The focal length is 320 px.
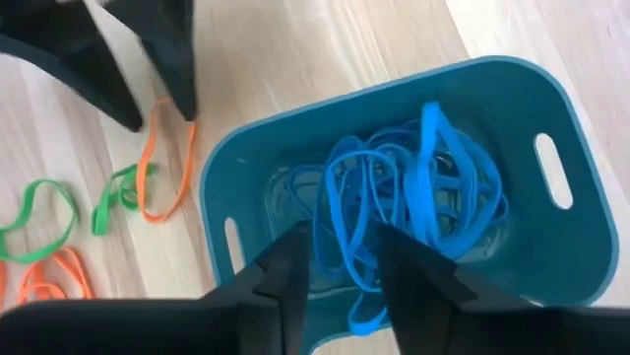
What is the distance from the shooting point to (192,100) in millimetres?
177

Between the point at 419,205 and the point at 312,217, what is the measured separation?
62 mm

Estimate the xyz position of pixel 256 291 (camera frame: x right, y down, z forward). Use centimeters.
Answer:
(-1.1, 2.1, 6.0)

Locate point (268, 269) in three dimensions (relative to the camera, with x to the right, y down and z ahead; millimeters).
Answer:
(-10, 20, 70)

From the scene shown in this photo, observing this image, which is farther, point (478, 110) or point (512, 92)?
point (478, 110)

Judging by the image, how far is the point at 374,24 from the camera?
0.20 metres

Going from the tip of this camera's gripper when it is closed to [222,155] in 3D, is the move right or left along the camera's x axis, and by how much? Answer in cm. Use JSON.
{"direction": "left", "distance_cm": 5.1}

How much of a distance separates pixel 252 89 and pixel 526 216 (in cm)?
16.9

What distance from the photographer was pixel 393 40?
194mm

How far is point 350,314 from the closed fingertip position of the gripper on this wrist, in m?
0.06

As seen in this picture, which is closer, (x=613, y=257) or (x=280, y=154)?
(x=613, y=257)

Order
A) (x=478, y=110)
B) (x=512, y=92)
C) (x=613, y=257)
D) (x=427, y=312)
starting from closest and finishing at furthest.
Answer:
(x=427, y=312), (x=613, y=257), (x=512, y=92), (x=478, y=110)

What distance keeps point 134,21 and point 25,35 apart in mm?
53

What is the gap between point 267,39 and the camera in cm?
20.3

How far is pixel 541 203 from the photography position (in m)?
0.15

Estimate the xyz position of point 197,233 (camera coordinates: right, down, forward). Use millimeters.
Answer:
(-73, 34, 198)

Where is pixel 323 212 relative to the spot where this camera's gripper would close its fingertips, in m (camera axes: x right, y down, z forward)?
(-0.006, 0.000, 0.071)

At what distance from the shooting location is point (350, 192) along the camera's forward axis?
161 mm

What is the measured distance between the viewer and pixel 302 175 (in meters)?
0.19

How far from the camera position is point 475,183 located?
162 mm

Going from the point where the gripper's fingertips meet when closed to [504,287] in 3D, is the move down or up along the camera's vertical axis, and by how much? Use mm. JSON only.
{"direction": "down", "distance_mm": 31}

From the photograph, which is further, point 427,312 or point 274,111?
point 274,111

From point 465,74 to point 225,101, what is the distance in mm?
139

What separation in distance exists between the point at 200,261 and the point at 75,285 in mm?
86

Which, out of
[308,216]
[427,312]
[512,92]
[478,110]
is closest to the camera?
[427,312]

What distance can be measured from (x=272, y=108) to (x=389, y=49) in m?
0.08

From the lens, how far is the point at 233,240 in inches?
6.56
